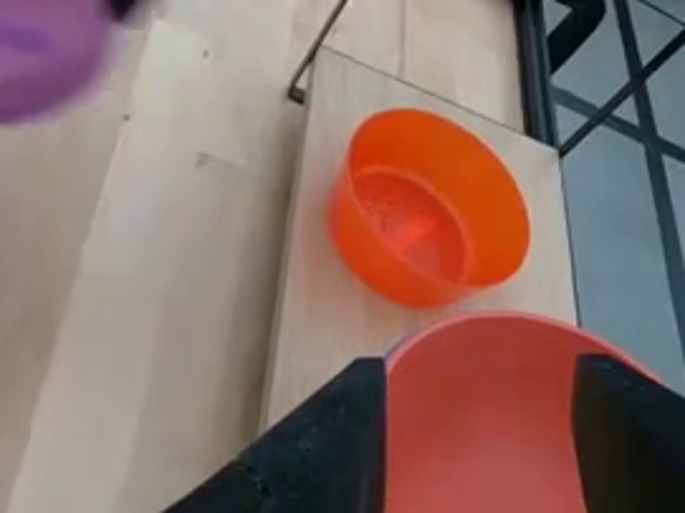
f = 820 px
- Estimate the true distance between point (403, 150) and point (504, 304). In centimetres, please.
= 11.3
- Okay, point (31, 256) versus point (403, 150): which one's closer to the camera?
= point (31, 256)
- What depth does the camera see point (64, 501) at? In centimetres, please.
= 37.3
